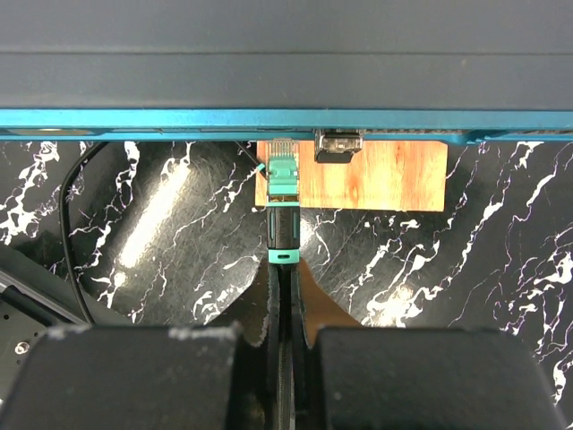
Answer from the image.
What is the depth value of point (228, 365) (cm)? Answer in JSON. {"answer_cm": 4.5}
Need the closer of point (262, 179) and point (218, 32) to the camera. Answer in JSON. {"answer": "point (218, 32)"}
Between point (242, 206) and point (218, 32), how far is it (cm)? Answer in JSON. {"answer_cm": 32.3}
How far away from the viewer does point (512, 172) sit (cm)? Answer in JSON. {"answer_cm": 42.5}
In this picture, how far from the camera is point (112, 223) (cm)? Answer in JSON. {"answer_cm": 41.2}
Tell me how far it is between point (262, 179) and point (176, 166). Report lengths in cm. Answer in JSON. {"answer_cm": 10.2}
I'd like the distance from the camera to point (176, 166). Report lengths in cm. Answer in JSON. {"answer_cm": 40.9}
